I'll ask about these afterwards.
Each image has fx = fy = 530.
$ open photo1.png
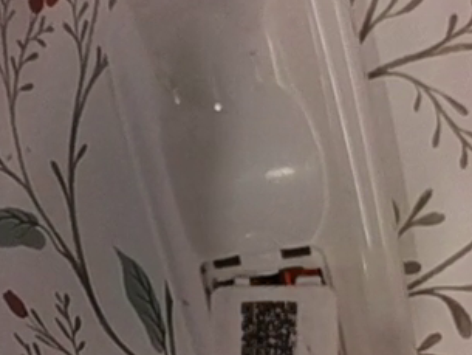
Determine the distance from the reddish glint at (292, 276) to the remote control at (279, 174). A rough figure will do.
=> Around 2 cm
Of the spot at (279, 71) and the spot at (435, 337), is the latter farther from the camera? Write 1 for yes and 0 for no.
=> 1
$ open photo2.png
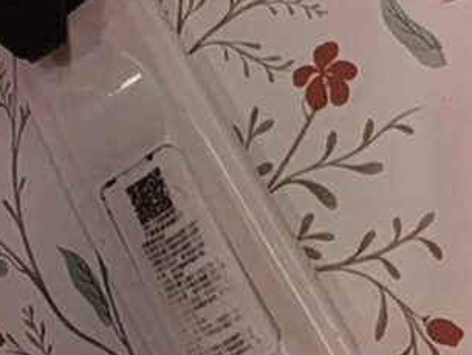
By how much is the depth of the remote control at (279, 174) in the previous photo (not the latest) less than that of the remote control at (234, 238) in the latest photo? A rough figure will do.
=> 4 cm
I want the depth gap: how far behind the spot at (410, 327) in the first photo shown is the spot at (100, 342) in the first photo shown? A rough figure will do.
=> Around 3 cm
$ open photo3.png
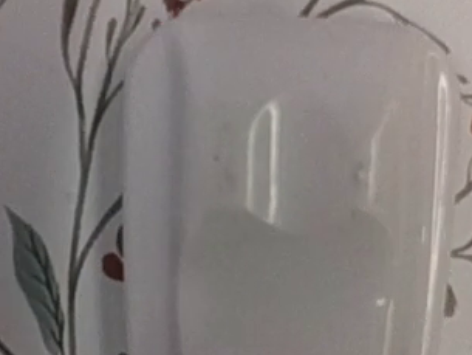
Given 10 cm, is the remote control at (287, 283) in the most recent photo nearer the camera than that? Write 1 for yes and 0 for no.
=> 1
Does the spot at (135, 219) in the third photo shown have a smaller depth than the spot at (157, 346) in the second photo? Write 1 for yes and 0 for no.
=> 1
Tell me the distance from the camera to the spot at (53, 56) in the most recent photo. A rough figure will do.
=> Around 9 cm
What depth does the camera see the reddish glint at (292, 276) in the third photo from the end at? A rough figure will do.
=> Around 9 cm
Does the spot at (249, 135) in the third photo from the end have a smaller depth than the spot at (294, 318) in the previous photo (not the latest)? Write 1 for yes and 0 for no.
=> 1
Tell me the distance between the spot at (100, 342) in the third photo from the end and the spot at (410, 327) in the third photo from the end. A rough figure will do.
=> Around 8 cm
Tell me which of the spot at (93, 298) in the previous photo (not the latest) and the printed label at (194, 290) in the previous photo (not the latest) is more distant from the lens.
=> The spot at (93, 298) in the previous photo (not the latest)
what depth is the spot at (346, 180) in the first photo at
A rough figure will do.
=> Around 9 cm
